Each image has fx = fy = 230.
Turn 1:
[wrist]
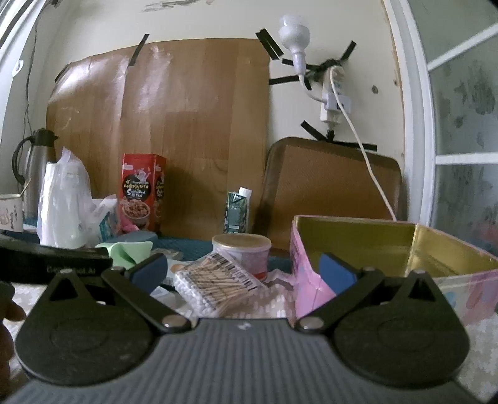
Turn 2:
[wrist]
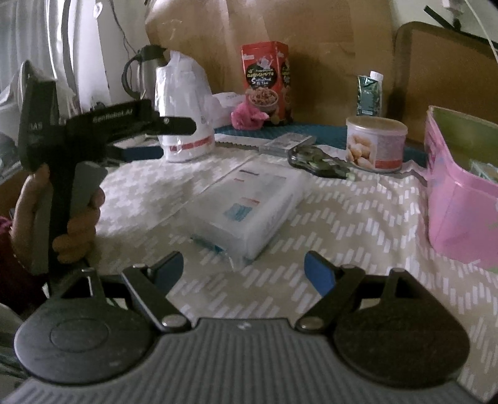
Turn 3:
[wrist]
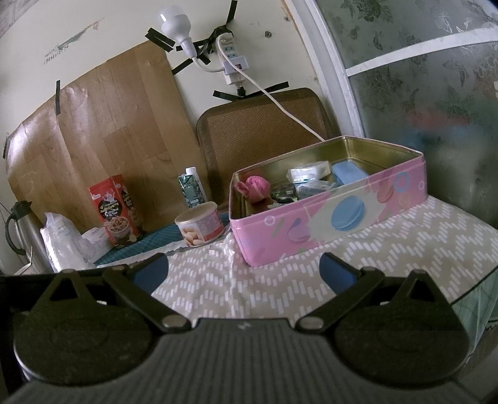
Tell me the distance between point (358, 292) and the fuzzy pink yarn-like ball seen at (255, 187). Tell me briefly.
About 42.8 cm, straight-line.
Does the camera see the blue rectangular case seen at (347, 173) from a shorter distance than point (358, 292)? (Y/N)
N
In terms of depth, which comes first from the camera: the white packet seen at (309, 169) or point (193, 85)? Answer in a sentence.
It looks like the white packet seen at (309, 169) is nearer.
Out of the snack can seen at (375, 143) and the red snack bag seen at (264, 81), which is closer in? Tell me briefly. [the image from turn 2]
The snack can, it seems.
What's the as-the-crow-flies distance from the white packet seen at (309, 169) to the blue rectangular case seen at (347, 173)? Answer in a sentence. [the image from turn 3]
The distance is about 8.4 cm.
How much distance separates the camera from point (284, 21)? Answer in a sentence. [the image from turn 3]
Point (284, 21) sits about 56.0 cm away.
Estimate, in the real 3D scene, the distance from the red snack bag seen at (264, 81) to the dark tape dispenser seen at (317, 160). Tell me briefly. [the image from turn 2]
About 27.0 cm apart.
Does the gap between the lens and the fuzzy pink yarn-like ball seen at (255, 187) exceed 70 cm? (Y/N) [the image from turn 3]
N
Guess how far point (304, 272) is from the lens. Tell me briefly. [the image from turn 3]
Looks like 24.1 cm.
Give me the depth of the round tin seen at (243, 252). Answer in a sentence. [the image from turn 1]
It's roughly 29.4 cm from the lens.
